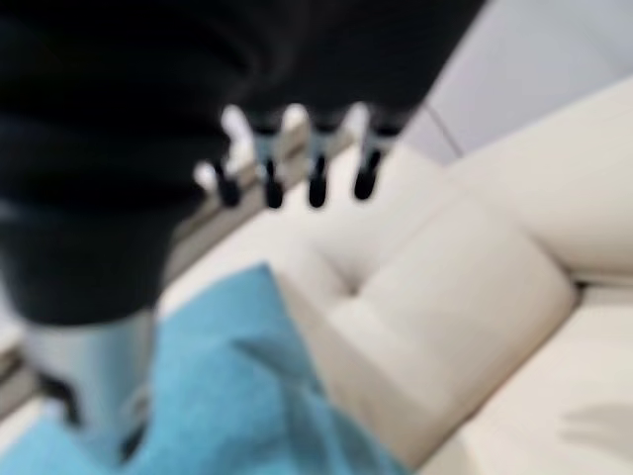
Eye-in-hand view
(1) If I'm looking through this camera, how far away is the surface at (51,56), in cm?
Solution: 3.7 centimeters
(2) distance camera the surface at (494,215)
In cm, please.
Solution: 49.3 centimeters
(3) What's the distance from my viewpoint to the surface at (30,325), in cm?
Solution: 5.9 centimeters
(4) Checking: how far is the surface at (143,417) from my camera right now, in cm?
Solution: 8.3 centimeters
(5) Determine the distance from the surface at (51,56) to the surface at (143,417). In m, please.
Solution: 0.082 meters
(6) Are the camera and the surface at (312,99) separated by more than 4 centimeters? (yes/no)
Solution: yes
